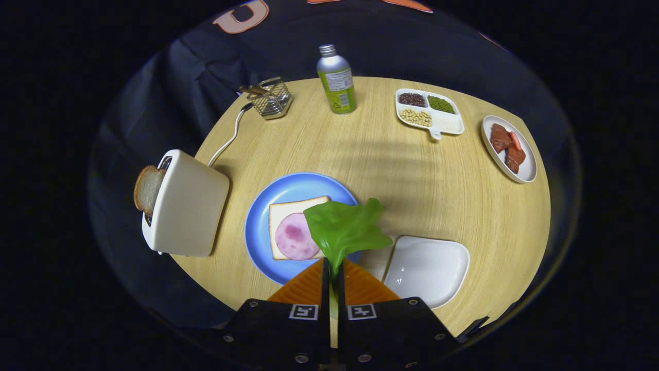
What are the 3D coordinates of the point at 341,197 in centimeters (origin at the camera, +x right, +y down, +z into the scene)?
(1.0, 0.9, 26.3)

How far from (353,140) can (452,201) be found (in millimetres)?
229

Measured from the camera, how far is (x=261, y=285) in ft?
0.827

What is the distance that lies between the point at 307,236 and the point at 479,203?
0.307 meters

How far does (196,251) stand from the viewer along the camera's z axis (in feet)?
0.806

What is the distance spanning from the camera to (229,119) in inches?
18.68

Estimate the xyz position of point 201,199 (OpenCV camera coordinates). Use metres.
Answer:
(-0.263, 0.017, 0.257)

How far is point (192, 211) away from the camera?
23.7 centimetres

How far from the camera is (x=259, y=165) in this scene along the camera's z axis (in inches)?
13.81

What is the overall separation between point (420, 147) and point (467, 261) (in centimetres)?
25.4

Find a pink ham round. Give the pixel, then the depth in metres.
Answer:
[293,236], 0.239 metres

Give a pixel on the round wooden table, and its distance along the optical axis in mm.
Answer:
(412, 180), 269 mm

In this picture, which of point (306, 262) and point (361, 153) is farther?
point (361, 153)

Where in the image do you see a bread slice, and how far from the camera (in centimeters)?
(287, 212), 25.8 centimeters

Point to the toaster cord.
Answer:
[237,120]

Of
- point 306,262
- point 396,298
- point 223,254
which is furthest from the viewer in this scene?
point 223,254

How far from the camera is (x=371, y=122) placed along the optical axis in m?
0.331

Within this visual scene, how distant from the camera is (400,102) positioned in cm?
32.7

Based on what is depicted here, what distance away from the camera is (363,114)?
1.135 ft

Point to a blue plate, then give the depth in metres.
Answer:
(257, 226), 0.276 metres

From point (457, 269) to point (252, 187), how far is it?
43.0 centimetres

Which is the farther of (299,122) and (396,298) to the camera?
(299,122)

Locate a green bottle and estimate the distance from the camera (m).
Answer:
(337, 79), 0.248 m
